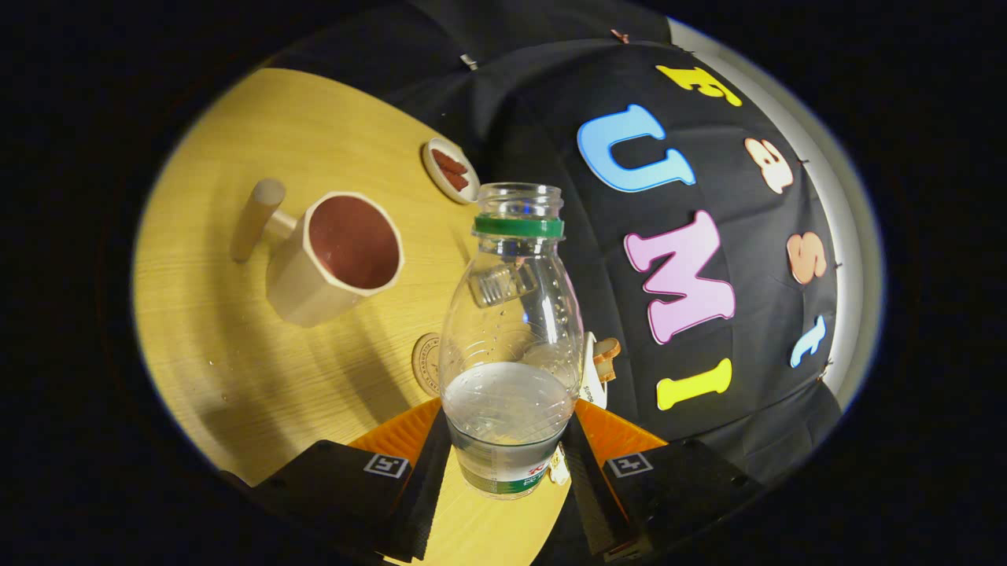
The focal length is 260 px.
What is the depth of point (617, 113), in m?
0.537
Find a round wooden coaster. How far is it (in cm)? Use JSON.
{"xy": [428, 344], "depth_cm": 27.3}
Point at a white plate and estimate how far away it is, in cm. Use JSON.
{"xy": [431, 146], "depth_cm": 52.6}
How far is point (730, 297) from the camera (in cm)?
53.9
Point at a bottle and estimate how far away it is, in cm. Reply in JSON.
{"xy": [512, 336], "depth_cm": 9.0}
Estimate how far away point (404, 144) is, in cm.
46.5
